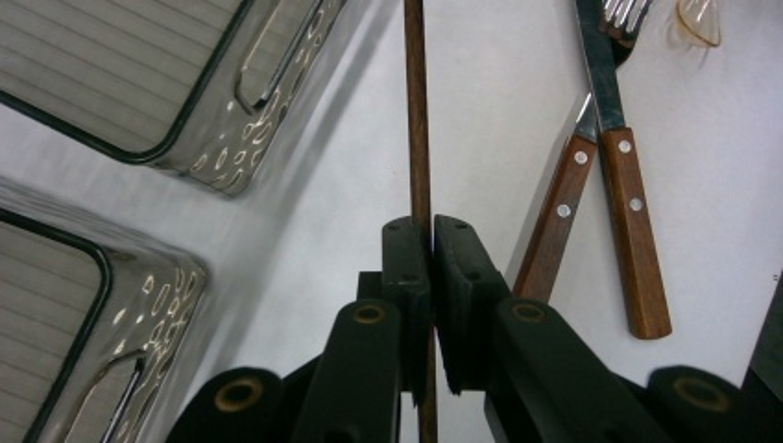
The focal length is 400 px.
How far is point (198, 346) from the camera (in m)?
0.178
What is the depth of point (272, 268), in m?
0.183
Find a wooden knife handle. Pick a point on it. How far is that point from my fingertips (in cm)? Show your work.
Where the fingertips would meet: at (425, 248), depth ≈ 11.4 cm
Wooden knife handle: at (645, 307), depth ≈ 18.0 cm
Ahead = object depth − fingertip depth = 18.0 − 11.4 = 6.6 cm
Right of the fingertips ≈ 10.5 cm
Down from the fingertips ≈ 3.1 cm
Straight-line distance = √(ahead² + right² + down²) = √(6.6² + 10.5² + 3.1²) = 12.8 cm
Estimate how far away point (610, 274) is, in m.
0.191
